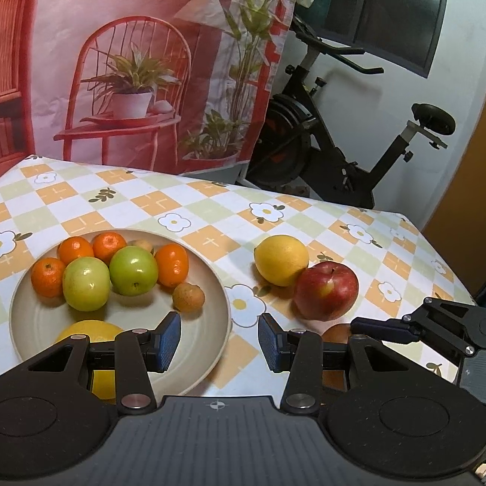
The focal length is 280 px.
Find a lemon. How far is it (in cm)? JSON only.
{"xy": [280, 257], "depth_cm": 28.5}
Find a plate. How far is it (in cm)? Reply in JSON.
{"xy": [37, 319], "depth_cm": 20.5}
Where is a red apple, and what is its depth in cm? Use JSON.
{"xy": [326, 291], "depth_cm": 24.9}
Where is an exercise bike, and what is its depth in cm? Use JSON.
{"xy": [284, 156], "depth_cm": 133.1}
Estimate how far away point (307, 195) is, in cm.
143.6
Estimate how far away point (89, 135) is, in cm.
70.5
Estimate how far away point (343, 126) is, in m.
1.299
